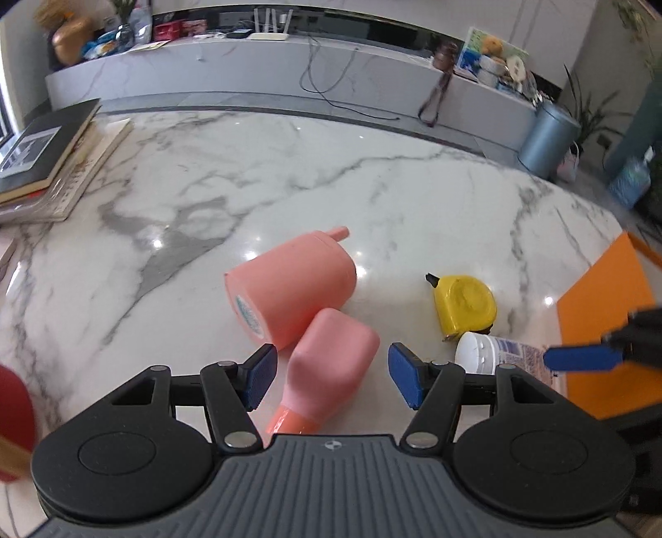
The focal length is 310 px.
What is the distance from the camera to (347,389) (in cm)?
16.0

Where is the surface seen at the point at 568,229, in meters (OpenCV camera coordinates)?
(0.365, -0.072, 0.369)

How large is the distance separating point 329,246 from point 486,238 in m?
0.211

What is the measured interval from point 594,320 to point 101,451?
12.92 inches

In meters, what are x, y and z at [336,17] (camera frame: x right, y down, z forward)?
(0.026, -1.417, 1.243)

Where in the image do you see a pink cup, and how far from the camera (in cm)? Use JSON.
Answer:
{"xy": [290, 286], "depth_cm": 17.7}

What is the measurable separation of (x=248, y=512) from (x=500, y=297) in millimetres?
289

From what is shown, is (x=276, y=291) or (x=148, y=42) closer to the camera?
(x=276, y=291)

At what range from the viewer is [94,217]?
0.827 ft

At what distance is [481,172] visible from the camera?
0.406 meters

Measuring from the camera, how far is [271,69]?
1296mm

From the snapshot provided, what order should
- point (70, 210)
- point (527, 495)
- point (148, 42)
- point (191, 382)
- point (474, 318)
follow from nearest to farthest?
point (527, 495), point (191, 382), point (474, 318), point (70, 210), point (148, 42)

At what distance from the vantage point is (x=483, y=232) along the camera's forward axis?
1.045 feet

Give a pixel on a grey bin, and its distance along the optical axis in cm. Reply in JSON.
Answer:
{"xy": [546, 141], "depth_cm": 123.3}

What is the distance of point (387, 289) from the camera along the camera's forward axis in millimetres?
252

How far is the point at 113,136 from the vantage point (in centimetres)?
32.5

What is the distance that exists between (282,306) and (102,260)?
19.3 centimetres

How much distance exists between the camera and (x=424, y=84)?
1.305 metres

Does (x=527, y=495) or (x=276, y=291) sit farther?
(x=276, y=291)

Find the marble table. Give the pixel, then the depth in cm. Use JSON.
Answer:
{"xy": [290, 166], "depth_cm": 33.6}

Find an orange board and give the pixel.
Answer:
(604,323)
